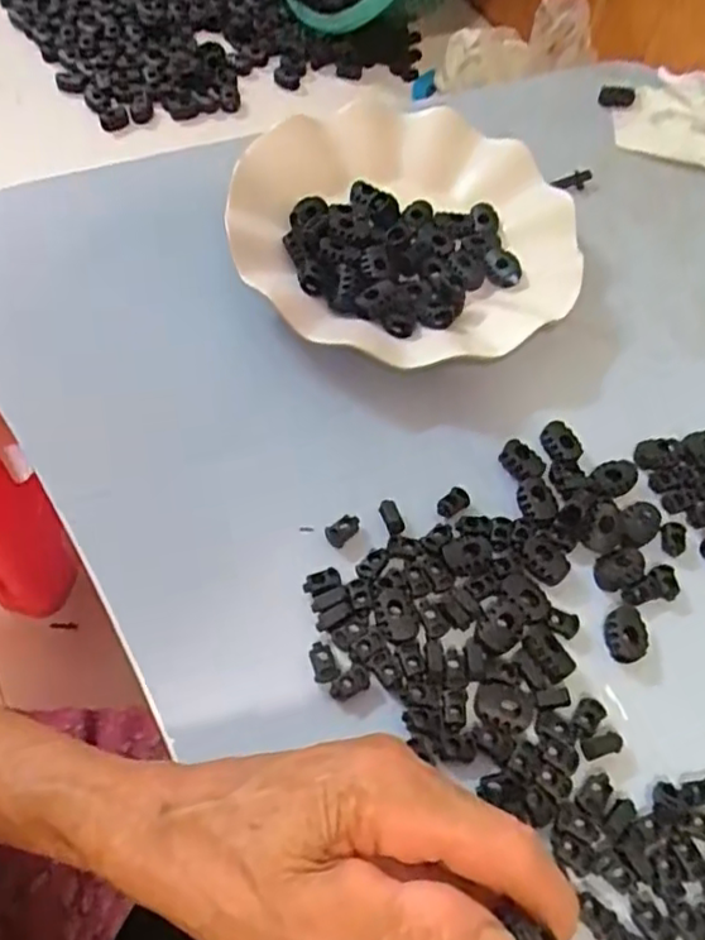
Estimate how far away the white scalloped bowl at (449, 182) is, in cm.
38.3
